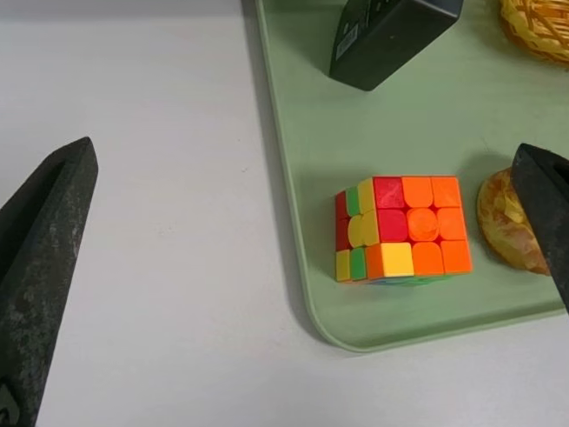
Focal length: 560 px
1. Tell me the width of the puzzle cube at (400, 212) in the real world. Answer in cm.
It measures about 7.3 cm.
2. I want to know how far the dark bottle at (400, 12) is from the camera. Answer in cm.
Close to 29.7 cm.
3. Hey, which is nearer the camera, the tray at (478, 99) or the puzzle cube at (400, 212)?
The puzzle cube is closest.
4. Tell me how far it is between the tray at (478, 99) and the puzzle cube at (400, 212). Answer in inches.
Approximately 6.1 in.
